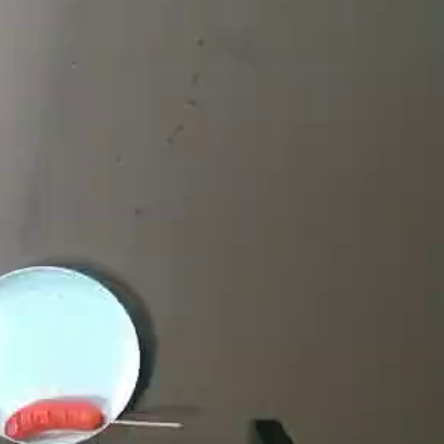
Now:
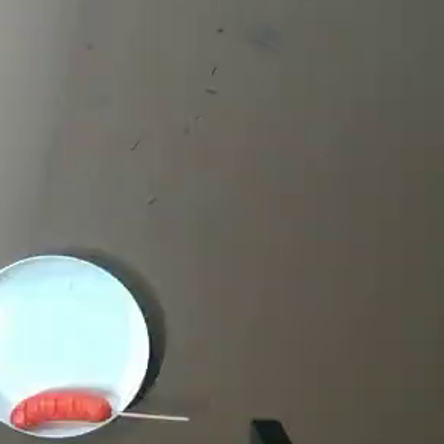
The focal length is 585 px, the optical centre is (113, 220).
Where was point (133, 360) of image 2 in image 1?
[124, 369]
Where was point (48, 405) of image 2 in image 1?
[41, 415]
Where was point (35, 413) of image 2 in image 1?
[28, 423]
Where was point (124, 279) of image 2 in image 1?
[114, 289]
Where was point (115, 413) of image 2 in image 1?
[107, 421]
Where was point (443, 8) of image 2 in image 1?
[417, 15]
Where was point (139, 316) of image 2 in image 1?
[129, 327]
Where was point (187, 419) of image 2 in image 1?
[180, 425]
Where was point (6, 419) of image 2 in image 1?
[0, 430]
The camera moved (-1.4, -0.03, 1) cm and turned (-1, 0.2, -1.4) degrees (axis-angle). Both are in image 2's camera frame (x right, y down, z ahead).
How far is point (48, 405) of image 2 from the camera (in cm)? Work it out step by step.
Match in image 1: (41, 415)
Lens distortion: small
Corrected for the turn = (41, 415) rotated by (1, -0.2, 1.4) degrees = (35, 402)
Shift in x = 35 − 48 = -13 px
Pixels from centre = 35 − 113 = -78 px
Depth = (focal length × move right − pixels from centre × move ahead) ÷ shift = (585 × (-1.4) − (-78) × 1) ÷ (-13) = (-819 − (-78)) ÷ (-13) = -741 ÷ (-13) = 57.0 cm
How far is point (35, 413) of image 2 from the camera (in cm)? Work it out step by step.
Match in image 1: (28, 423)
Lens distortion: small
Corrected for the turn = (28, 423) rotated by (1, -0.2, 1.4) degrees = (22, 410)
Shift in x = 22 − 35 = -13 px
Pixels from centre = 22 − 113 = -91 px
Depth = (focal length × move right − pixels from centre × move ahead) ÷ shift = (585 × (-1.4) − (-91) × 1) ÷ (-13) = (-819 − (-91)) ÷ (-13) = -728 ÷ (-13) = 56.0 cm
